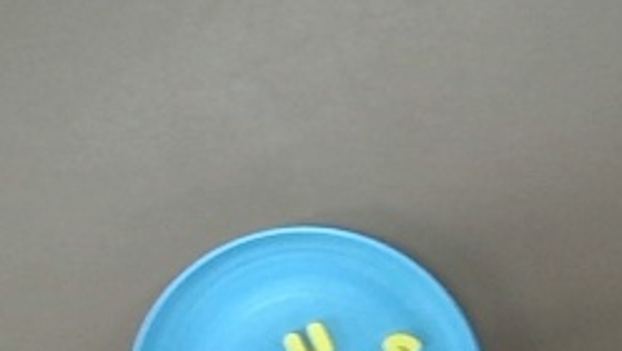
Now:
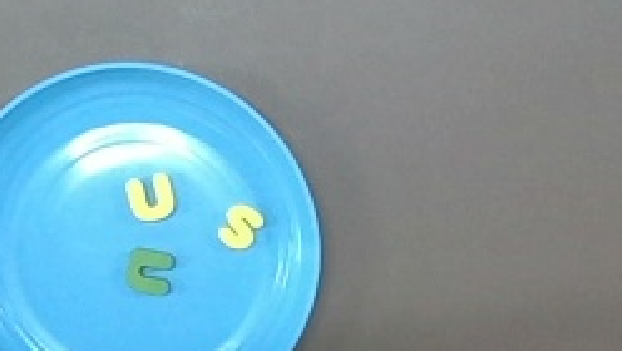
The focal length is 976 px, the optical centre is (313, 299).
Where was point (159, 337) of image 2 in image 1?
out of view
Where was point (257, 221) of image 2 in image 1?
[414, 346]
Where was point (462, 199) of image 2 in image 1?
[607, 277]
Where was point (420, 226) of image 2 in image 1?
[571, 313]
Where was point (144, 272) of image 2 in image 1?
out of view
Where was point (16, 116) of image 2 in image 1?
[170, 301]
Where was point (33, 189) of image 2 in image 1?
out of view
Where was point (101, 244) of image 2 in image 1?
out of view
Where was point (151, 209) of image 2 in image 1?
out of view
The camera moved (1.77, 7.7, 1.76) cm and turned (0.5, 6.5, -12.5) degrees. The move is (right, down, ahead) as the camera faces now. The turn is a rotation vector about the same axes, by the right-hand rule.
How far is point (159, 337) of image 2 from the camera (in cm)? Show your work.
Match in image 1: out of view, so can't triangulate
Estimated depth ≈ 53.5 cm
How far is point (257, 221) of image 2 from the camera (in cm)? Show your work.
Match in image 1: (414, 346)
Lens distortion: small
Without the rotation = (414, 346) rotated by (-0.5, -6.5, 12.5) degrees = (290, 363)
Parallax in y = 363 − 221 = 142 px
Pixels from centre = 363 − 299 = 64 px
Depth = (focal length × move down − pixels from centre × move ahead) ÷ parallax = (976 × 7.7 − 64 × 1.76) ÷ 142 = (7515.2 − 112.64) ÷ 142 = 7402.56 ÷ 142 = 52.1 cm
